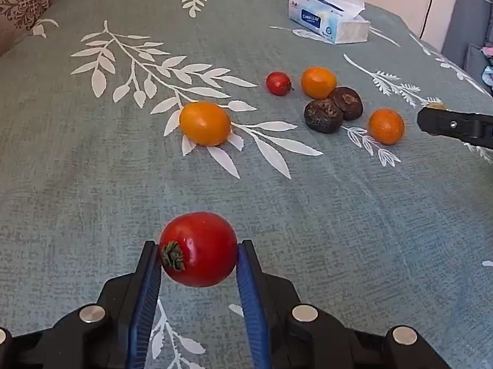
### Ignore everything else; how wide is the small red tomato seen at (x=196, y=244)? Give it in mm. No need to be exact.
The estimated width of the small red tomato seen at (x=196, y=244) is 28 mm.

### Compare the depth of the tissue box seen at (x=317, y=14) and the small red tomato seen at (x=196, y=244). Which is farther?
Out of the tissue box seen at (x=317, y=14) and the small red tomato seen at (x=196, y=244), the one further from the camera is the tissue box.

